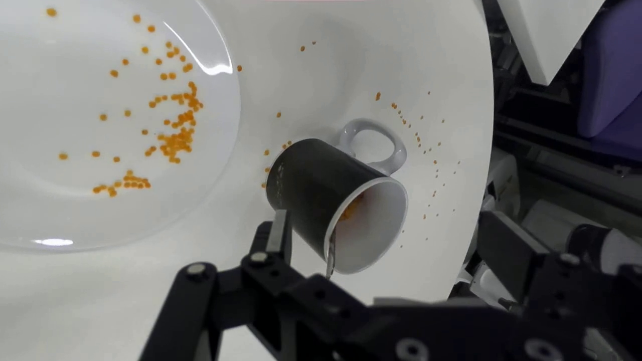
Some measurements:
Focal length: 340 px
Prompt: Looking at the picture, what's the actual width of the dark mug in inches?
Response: about 4.5 inches

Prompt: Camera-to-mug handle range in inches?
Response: about 11.1 inches

